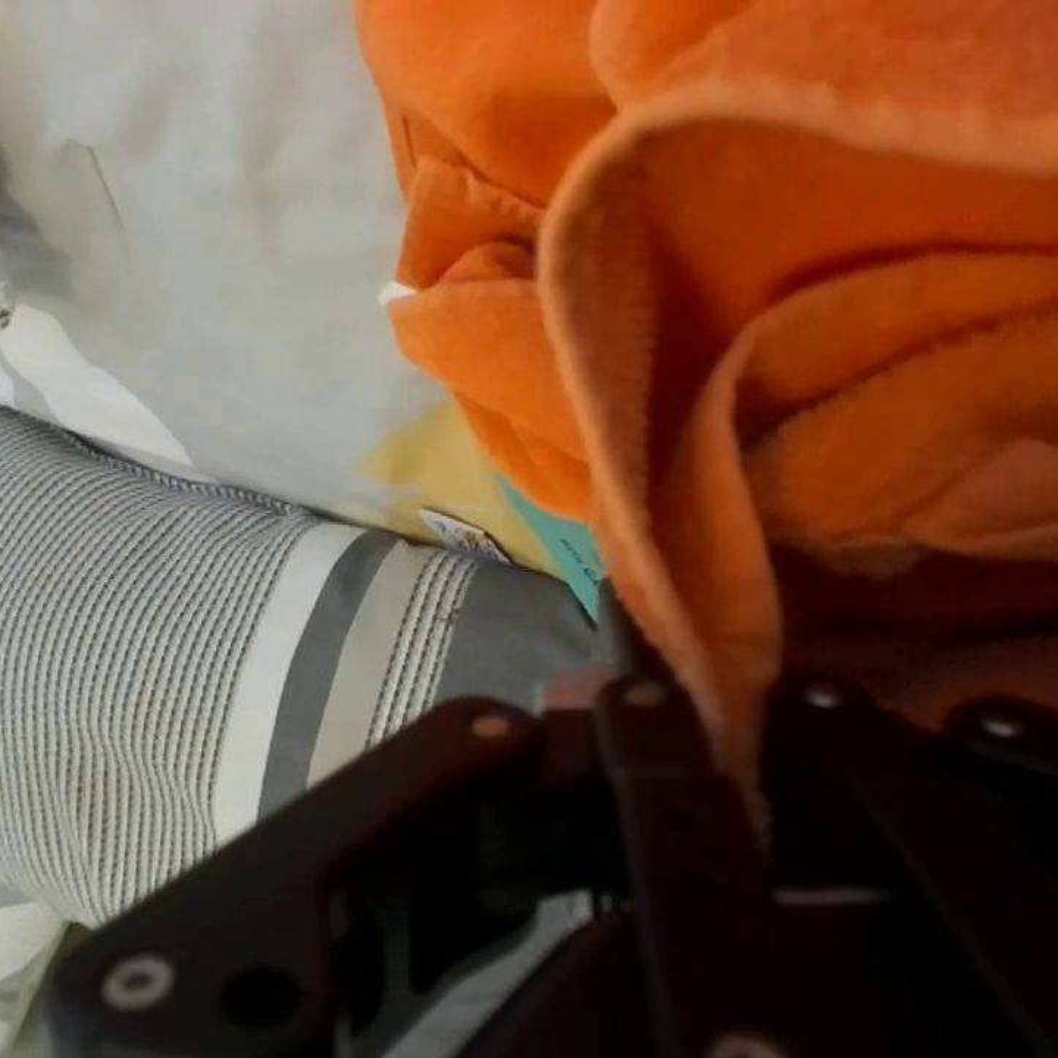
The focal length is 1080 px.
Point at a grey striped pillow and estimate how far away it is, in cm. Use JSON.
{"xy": [75, 648], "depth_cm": 55.1}
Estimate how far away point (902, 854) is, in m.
0.09
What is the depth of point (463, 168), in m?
0.29
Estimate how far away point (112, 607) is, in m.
0.55
